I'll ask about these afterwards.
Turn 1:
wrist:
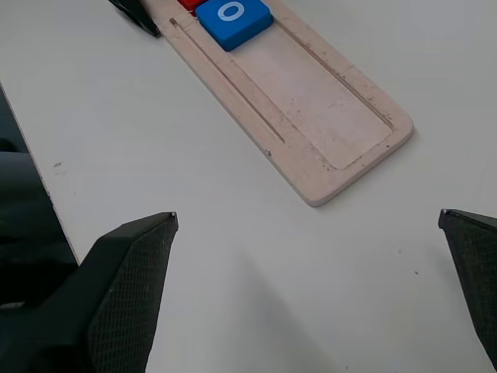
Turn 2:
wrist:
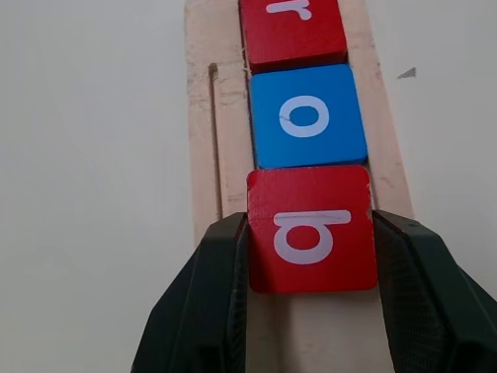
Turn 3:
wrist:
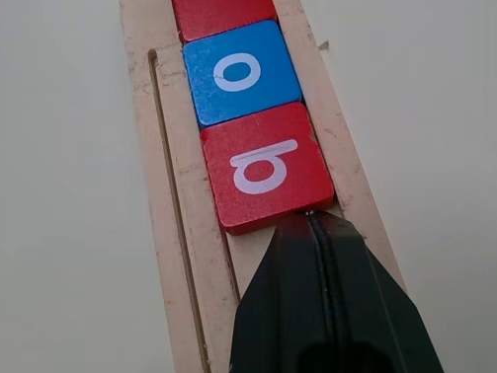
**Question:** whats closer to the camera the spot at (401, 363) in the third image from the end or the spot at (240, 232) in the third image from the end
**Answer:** the spot at (401, 363) in the third image from the end

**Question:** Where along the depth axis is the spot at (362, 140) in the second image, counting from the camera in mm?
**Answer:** 115 mm

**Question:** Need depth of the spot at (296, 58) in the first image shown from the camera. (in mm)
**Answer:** 210 mm

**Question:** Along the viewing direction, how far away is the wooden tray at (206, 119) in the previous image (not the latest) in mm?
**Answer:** 134 mm

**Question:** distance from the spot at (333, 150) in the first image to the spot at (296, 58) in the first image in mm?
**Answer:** 60 mm

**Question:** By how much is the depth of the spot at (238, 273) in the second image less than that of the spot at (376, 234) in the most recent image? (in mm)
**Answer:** 26 mm

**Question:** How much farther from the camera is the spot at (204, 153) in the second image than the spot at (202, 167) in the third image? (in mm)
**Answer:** 25 mm

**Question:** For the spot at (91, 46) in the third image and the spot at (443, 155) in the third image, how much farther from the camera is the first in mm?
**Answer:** 35 mm

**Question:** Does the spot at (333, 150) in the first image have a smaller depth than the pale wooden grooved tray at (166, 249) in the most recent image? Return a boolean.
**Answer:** false

